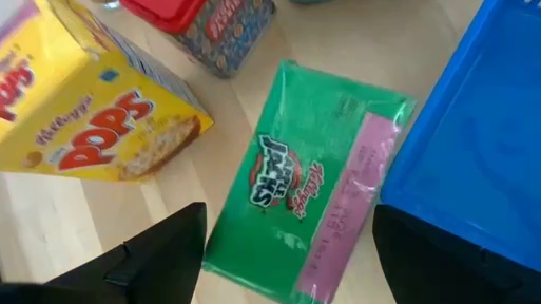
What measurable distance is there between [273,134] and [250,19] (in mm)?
141

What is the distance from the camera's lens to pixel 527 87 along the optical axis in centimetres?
19.8

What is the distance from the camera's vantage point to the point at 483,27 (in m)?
0.161

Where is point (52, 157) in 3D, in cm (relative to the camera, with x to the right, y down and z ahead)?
(-10.4, 0.3, 15.8)

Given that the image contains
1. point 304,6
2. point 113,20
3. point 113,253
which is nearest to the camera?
point 113,253

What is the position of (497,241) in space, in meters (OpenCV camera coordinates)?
(0.125, 0.049, 0.191)

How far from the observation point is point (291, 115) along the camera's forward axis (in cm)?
10.0

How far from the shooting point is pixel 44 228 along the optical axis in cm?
26.2

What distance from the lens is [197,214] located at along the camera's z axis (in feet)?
0.309

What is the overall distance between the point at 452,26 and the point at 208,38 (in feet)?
0.486

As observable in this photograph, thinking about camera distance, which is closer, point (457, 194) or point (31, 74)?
point (31, 74)

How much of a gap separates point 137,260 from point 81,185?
229 mm

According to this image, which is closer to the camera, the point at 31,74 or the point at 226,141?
the point at 31,74

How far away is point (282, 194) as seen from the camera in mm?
97

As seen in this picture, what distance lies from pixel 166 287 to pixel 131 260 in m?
0.011

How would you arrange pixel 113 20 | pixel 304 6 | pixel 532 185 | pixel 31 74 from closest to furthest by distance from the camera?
pixel 31 74 < pixel 532 185 < pixel 304 6 < pixel 113 20

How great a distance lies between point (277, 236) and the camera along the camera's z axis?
0.096 meters

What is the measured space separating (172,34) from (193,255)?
123 millimetres

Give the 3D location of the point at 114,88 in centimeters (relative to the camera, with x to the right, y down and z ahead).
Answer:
(-6.8, -2.8, 14.7)

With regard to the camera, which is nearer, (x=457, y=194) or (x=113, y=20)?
(x=457, y=194)

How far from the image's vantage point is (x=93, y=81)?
13.6 centimetres

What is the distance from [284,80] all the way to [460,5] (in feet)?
0.561

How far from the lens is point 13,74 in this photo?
126 mm
